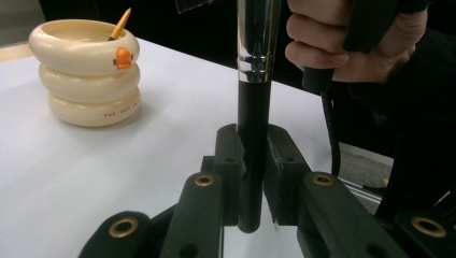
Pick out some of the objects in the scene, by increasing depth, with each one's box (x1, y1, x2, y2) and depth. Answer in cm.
1. cream ribbed cup: [29, 19, 141, 127], 23.8 cm
2. orange pencil: [109, 8, 131, 41], 26.7 cm

